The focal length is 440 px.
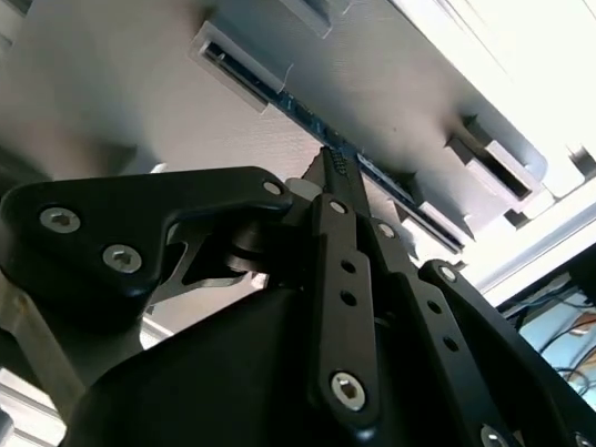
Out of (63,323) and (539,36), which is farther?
(539,36)

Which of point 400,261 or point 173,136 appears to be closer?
point 400,261

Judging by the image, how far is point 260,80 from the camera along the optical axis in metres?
0.160

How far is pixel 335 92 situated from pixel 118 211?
12.2cm

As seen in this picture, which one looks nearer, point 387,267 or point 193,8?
point 387,267

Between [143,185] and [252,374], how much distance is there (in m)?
0.048

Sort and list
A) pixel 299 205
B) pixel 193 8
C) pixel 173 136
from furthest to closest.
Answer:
pixel 173 136, pixel 193 8, pixel 299 205

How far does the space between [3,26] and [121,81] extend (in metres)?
0.053

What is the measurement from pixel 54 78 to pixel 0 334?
0.445ft

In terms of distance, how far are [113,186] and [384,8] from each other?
5.04 inches

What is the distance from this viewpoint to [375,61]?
17.6 cm

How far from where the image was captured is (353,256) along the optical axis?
0.332 feet

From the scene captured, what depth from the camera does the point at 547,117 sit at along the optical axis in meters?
0.190

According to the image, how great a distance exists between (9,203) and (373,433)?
7.1 centimetres

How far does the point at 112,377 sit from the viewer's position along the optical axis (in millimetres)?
62

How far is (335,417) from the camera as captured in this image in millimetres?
62

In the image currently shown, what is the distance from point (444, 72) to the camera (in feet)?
0.584

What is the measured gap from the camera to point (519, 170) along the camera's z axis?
0.570 feet

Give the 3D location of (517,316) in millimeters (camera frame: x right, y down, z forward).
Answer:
(571, 242, 1141)

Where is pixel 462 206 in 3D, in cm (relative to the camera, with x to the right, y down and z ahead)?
(7.9, -0.8, 21.1)

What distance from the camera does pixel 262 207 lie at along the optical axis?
109 millimetres

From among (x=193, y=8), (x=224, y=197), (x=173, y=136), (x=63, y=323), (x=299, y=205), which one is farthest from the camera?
(x=173, y=136)

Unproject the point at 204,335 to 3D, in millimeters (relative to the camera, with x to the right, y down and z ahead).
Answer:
(-15, 18, 73)
